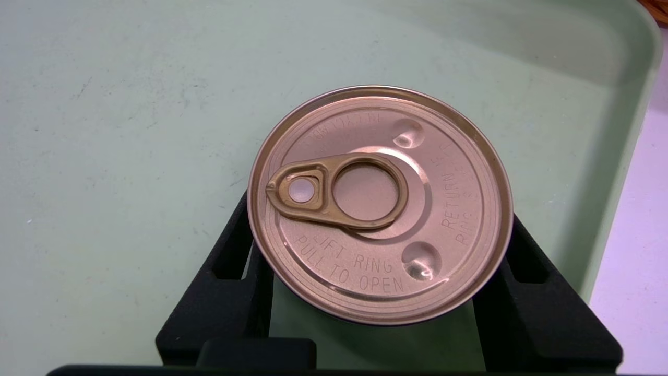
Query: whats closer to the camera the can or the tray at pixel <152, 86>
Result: can
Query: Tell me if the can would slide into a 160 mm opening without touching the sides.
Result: Yes.
